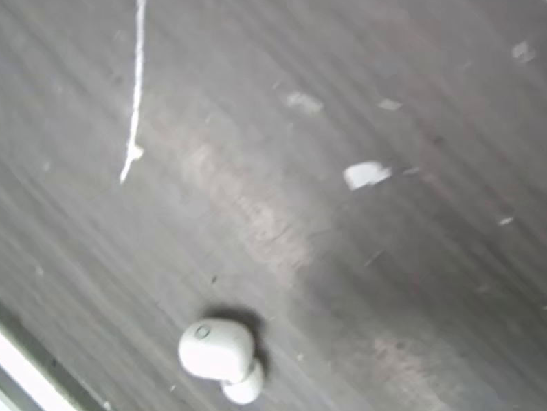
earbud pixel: [217, 356]
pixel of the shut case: Can't see any shut case
